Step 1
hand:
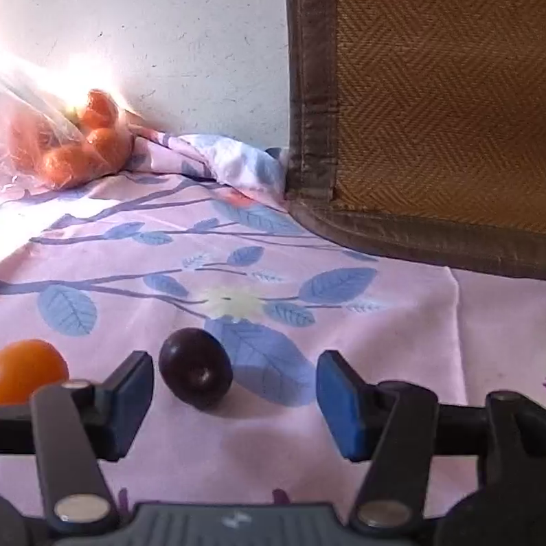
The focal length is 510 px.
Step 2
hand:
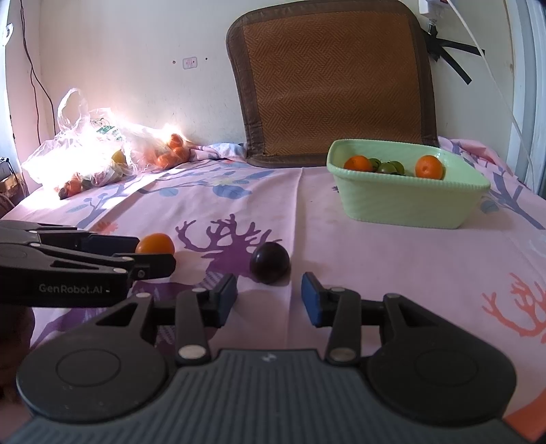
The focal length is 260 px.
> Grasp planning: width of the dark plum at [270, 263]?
approx. 28 mm
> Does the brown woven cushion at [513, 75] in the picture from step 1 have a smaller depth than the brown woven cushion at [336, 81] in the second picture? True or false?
true
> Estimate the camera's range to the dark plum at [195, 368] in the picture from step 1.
approx. 176 mm
